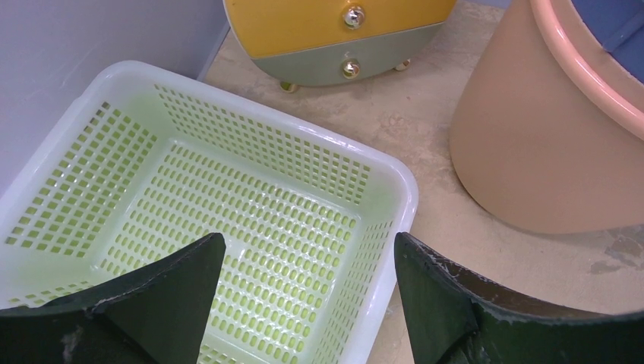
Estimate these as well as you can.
What lateral correction lines the TCP up with the beige container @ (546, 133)?
Right 0.157 m
What lateral correction lines the TCP up with the basket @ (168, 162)?
Left 0.191 m
How far ahead of the fingertips, along the gripper's axis, is the beige container?
0.093 m
How far forward, along the gripper's axis, is the basket from the tips of the jaws?
0.214 m
